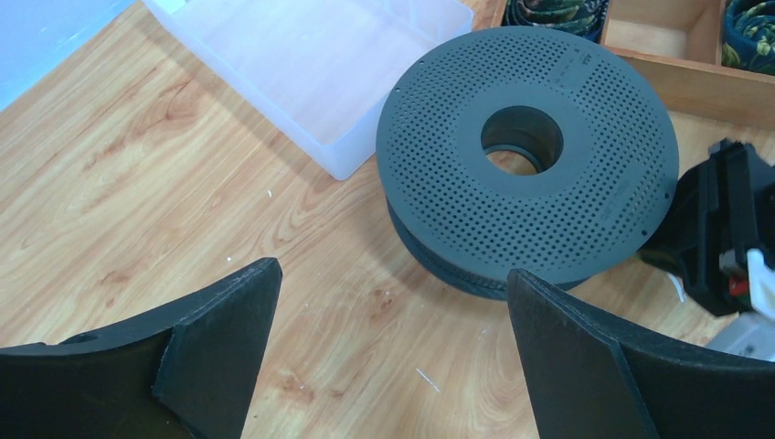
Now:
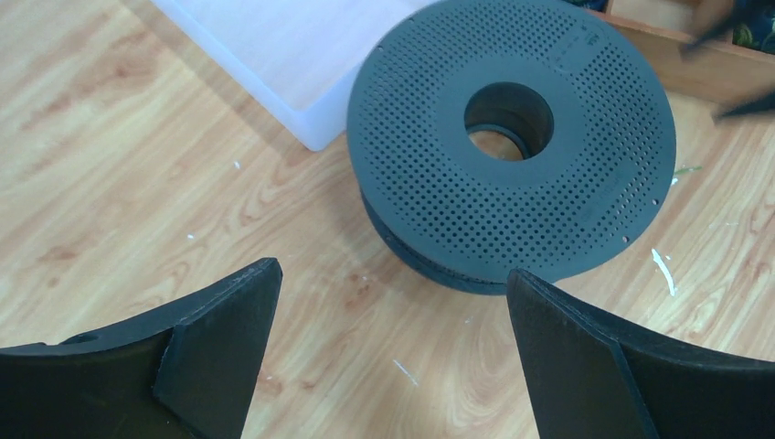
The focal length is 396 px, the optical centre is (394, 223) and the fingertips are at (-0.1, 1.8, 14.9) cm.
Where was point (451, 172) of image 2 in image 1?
[470, 187]
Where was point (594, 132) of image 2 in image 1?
[600, 140]
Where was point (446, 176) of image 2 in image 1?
[467, 190]
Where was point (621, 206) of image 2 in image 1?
[631, 209]
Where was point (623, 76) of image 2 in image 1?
[619, 88]
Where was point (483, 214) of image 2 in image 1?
[503, 222]
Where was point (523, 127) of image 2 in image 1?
[536, 146]
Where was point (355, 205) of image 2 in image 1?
[377, 226]
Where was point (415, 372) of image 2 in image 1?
[436, 380]
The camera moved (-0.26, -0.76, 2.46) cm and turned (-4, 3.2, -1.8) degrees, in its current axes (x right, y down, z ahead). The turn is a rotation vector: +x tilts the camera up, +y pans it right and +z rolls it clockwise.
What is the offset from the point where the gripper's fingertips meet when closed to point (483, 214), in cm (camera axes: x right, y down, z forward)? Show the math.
Same point in image 1: (503, 222)
Lens distortion: too large to triangulate
Estimated depth ≈ 22.3 cm
Right of the camera = (x − centre x) × depth / focal length = (483 − 394) × 22.3 / 396 = 5.0 cm
Down from the camera = (y − centre y) × depth / focal length = (214 − 223) × 22.3 / 396 = -0.5 cm
From the fingertips = (right, down, depth) − fingertips = (5.0, -0.5, 22.3) − (-0.1, 1.8, 14.9) = (5.1, -2.3, 7.4) cm
Would the fingertips close on that exact spot? no
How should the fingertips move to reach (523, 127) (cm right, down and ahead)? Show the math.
Same point in image 1: (536, 146)
Lens distortion: small
Without the rotation = (536, 146) rotated by (4, -3.2, 1.8) degrees = (516, 123)
Disparity in x = 516 − 523 = -7 px, too small to triangulate
Estimated depth ≈ 28.6 cm
Right of the camera = (x − centre x) × depth / focal length = (523 − 394) × 28.6 / 396 = 9.3 cm
Down from the camera = (y − centre y) × depth / focal length = (127 − 223) × 28.6 / 396 = -6.9 cm
From the fingertips = (right, down, depth) − fingertips = (9.3, -6.9, 28.6) − (-0.1, 1.8, 14.9) = (9.4, -8.7, 13.7) cm
Would the fingertips close on that exact spot? no
